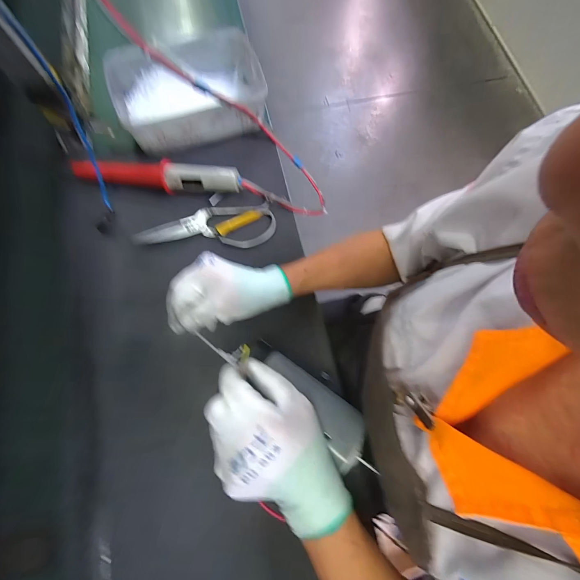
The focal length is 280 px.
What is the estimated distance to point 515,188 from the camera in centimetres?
17.8

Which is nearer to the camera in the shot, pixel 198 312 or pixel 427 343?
pixel 427 343

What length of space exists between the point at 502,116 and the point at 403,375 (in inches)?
79.86

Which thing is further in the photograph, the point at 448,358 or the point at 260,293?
the point at 260,293

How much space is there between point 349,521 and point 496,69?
2239 millimetres

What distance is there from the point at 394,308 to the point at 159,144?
0.423 metres

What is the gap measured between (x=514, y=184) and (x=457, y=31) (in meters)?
1.994

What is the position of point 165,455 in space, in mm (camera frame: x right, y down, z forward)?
(-152, 201, 342)

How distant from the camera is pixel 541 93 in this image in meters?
1.672

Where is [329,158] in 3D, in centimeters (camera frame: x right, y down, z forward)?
(19.9, -67.2, 143.2)

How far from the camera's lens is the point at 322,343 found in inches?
15.57

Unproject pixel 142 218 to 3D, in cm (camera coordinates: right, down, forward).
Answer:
(-22.1, -10.7, 42.3)

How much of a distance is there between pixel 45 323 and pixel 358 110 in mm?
1616

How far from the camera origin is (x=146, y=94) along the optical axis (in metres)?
0.471

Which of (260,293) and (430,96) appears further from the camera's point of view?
(430,96)

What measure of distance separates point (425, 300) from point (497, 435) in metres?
0.097

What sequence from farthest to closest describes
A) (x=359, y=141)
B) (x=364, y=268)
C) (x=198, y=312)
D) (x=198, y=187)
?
(x=359, y=141)
(x=198, y=187)
(x=364, y=268)
(x=198, y=312)

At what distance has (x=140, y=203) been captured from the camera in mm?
425

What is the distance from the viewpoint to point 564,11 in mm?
1348

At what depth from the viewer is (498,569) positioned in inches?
5.93

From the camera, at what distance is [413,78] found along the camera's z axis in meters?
1.519

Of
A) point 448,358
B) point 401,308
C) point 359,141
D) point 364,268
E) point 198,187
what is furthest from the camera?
point 359,141

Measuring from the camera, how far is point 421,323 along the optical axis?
220 millimetres
